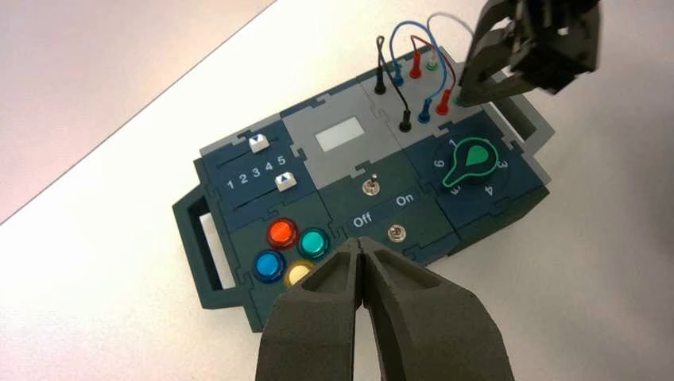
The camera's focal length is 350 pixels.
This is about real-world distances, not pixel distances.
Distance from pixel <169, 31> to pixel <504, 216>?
49.6 cm

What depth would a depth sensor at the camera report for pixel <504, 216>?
33.1 cm

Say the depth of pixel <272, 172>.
36.7 cm

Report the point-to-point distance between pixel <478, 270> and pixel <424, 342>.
31.3 cm

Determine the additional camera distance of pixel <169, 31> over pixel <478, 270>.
13.3 cm

